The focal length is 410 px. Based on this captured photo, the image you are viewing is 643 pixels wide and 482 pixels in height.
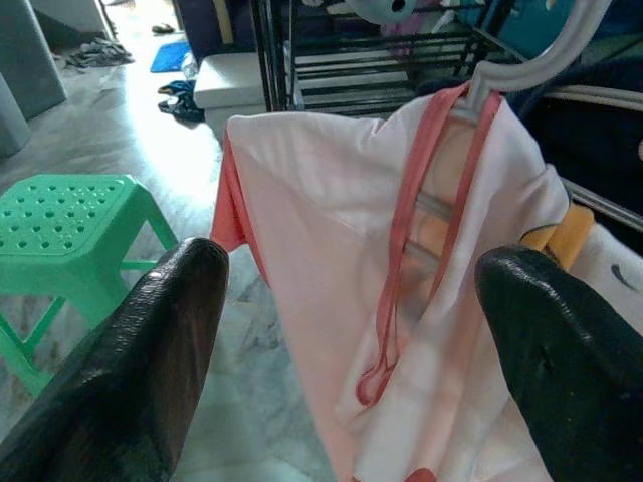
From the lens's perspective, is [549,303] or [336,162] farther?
[336,162]

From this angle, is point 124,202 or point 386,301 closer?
point 386,301

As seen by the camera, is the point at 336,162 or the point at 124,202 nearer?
the point at 336,162

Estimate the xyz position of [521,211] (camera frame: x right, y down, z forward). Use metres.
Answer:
(0.094, -0.013, 0.195)

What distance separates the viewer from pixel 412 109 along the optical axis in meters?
0.237

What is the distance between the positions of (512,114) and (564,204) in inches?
1.88

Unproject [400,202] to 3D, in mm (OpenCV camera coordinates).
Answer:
(46, -23, 255)

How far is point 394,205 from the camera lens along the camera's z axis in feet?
0.901

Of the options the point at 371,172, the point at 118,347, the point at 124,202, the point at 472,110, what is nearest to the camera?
the point at 118,347

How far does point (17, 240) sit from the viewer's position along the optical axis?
63.8 cm

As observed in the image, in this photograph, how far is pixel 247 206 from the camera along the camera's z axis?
0.370m

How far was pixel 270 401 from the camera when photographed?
869mm

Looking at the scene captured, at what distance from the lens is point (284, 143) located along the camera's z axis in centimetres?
31.2

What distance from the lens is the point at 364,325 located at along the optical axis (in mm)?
338

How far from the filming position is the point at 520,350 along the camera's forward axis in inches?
3.16

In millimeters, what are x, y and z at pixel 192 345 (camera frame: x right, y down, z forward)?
(-25, 20, 78)

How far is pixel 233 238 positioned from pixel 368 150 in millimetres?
203

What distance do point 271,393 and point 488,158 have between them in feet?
2.637

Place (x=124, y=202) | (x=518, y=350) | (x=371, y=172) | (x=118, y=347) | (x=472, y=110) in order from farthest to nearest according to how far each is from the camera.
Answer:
(x=124, y=202) → (x=371, y=172) → (x=472, y=110) → (x=518, y=350) → (x=118, y=347)

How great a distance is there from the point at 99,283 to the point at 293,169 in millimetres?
464

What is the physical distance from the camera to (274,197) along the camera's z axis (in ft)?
1.123

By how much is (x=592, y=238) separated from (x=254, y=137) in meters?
0.242

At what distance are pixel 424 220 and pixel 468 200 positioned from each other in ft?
0.165
